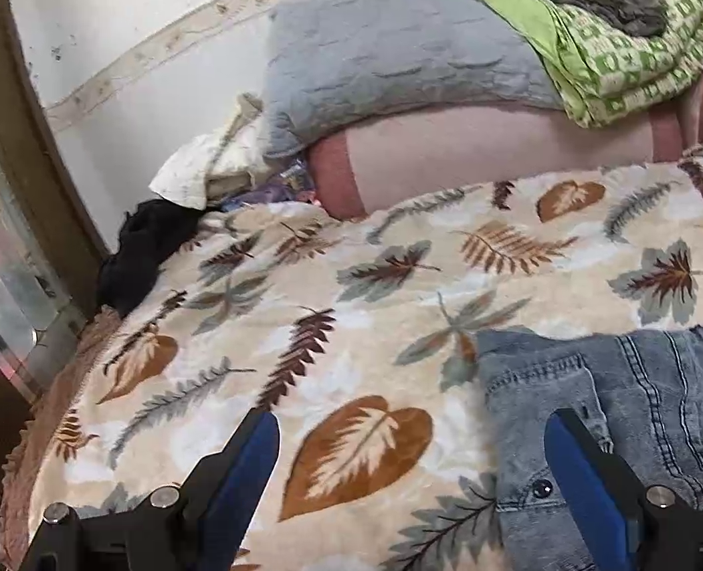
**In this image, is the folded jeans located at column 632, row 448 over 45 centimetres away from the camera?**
no

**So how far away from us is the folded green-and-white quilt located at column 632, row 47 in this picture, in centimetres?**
around 50.4 centimetres

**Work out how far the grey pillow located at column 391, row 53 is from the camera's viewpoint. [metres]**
around 0.698 metres

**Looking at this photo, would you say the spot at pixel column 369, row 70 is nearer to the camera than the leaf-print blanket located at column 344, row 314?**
no

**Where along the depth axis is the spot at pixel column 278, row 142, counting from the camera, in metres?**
around 0.801 metres

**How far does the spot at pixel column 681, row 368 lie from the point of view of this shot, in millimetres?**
around 244 millimetres

